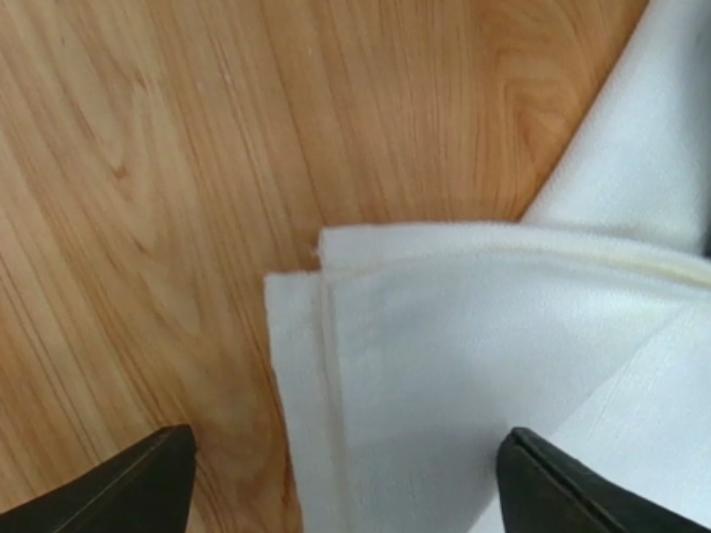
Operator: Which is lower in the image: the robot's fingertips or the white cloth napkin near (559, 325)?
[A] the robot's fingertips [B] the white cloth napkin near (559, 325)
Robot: [A]
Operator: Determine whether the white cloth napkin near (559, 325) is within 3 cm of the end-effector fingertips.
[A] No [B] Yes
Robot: [A]
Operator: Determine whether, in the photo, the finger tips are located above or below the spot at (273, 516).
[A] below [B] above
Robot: [B]
